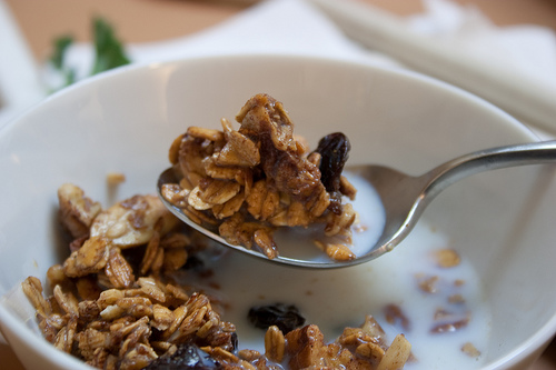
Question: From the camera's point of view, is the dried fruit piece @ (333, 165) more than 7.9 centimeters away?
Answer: Yes

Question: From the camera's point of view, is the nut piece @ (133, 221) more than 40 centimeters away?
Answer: No

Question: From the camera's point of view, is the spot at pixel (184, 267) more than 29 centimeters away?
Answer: No

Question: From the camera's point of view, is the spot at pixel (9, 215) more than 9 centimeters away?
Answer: Yes

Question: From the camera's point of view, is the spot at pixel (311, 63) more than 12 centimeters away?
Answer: Yes

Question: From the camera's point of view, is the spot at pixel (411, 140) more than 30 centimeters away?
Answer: No

